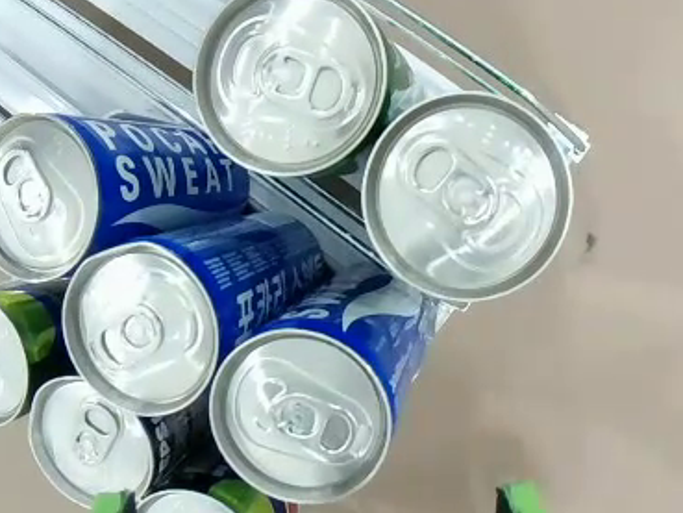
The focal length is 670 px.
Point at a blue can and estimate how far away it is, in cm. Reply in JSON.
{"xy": [306, 399], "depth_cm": 18.0}
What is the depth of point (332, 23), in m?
0.161
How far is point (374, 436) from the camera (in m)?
0.180
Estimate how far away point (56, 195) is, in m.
0.189
